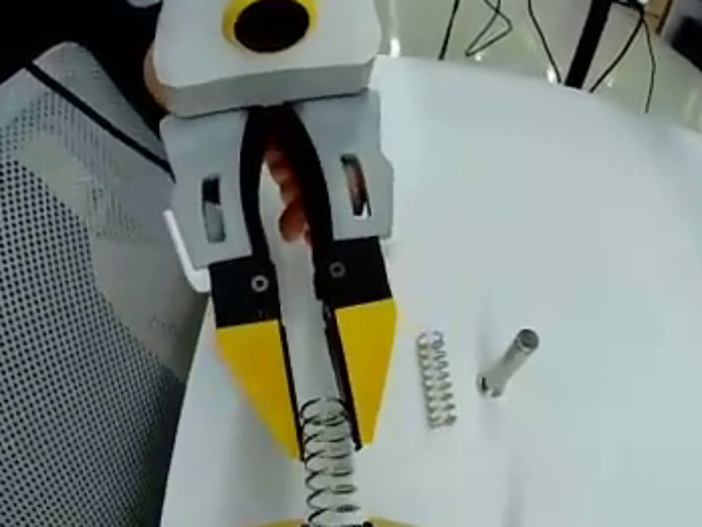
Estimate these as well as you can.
Please determine how far apart the spot at column 368, row 457 and the pin @ column 507, row 360 are. Round it. Tell me briefly. -> Best guess: 9 centimetres.
Estimate the distance from the camera to the pin @ column 507, row 360. Round it. Answer in a sentence. -> The pin @ column 507, row 360 sits about 20 centimetres away.
For the spot at column 301, row 309 and the spot at column 204, row 47, how much farther from the camera is the first? Round it. Tell me briefly. -> 14 centimetres farther.
Guess how far the spot at column 670, row 390 is from the lens. Round it. Tell me briefly. -> Looks like 23 centimetres.
Could you figure out which of the spot at column 668, row 168 and the spot at column 368, row 457 is farther away? Answer in a sentence. -> The more distant is the spot at column 668, row 168.
I'm trying to tell which is farther from the camera, the spot at column 511, row 408 or the spot at column 664, row 142. Answer in a sentence. -> It's the spot at column 664, row 142.
Between the spot at column 301, row 309 and the spot at column 670, row 390, what's the distance? Round it. Tell me briefly. -> Estimated: 26 centimetres.
